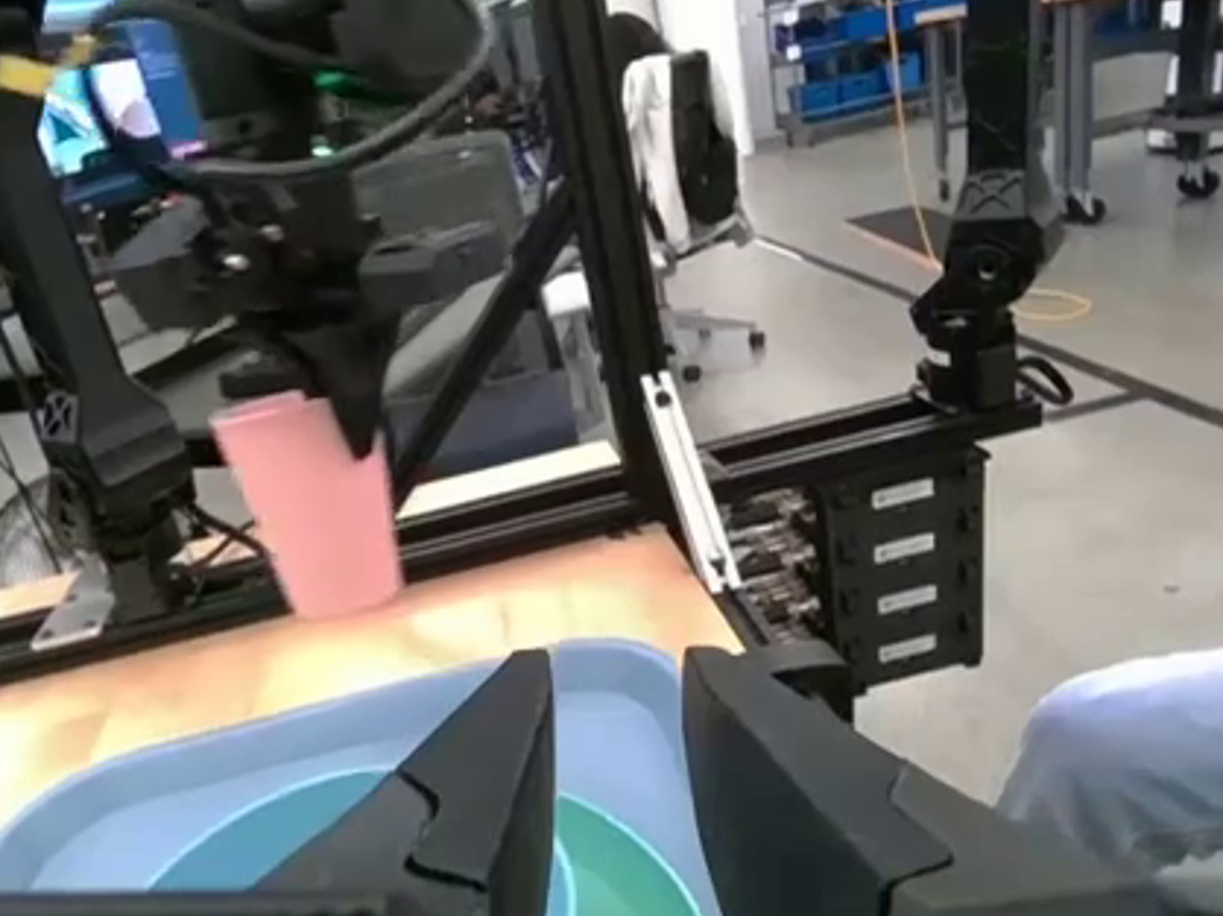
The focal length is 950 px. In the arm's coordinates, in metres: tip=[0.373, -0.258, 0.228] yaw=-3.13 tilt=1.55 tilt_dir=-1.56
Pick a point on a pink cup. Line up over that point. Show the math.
Pink cup: pixel (314, 490)
Spot straight below the gripper: below the image
Error right in the image ≈ -0.121 m
Error up in the image ≈ 0.320 m
Image right, in the arm's axes = (cos(yaw), sin(yaw)) = (cos(-3.13), sin(-3.13)) = (-1.000, -0.012)
Image up, in the arm's axes = (-sin(yaw), cos(yaw)) = (0.012, -1.000)
Move = error right * image right + error up * image up = -0.121 * (-1.000, -0.012) + 0.320 * (0.012, -1.000) = (0.125, -0.319) m
Goal = tip + move = (0.373, -0.258) + (0.125, -0.319) = (0.498, -0.577) m
Distance to move = sqrt(0.125^2 + (-0.319)^2) = 0.343 m
Already lined up (within 0.02 m)? 0.343 >= 0.02, so no
